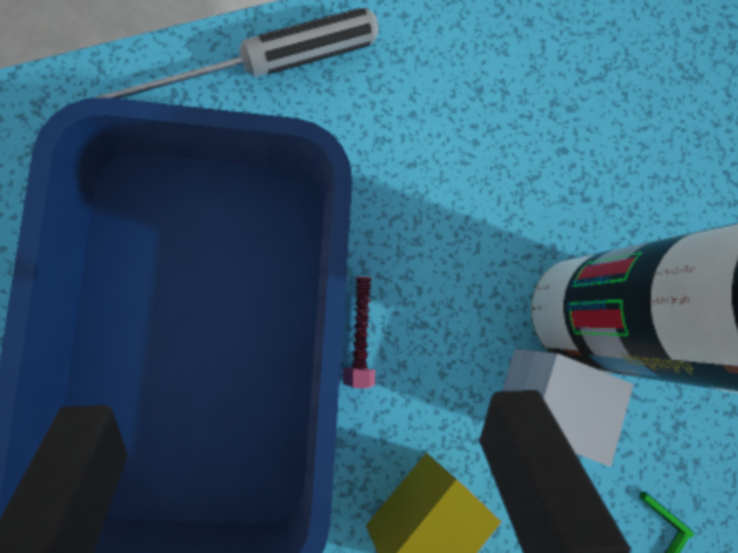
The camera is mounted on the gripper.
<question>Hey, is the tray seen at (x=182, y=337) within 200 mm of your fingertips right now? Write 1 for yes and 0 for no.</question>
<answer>1</answer>
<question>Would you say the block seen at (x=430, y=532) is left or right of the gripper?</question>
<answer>right</answer>
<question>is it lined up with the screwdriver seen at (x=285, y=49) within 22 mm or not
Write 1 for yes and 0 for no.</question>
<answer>0</answer>
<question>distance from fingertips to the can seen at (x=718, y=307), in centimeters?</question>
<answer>roughly 11.7 cm</answer>
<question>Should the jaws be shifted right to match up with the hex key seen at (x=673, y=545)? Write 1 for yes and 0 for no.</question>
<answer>1</answer>
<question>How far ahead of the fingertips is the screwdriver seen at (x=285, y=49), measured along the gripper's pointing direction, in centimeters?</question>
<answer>roughly 16.8 cm</answer>
